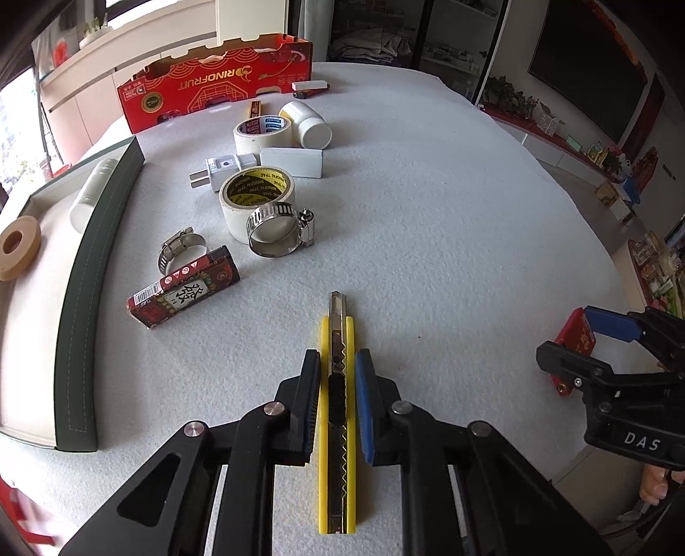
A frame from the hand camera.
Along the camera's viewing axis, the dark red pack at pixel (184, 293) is 12.5 cm out.
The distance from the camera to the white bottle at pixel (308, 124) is 19.7 cm.
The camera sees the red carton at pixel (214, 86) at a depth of 25.9 cm.
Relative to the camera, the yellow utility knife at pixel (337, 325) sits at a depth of 13.6 cm.
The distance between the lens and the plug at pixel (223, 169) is 17.5 cm.
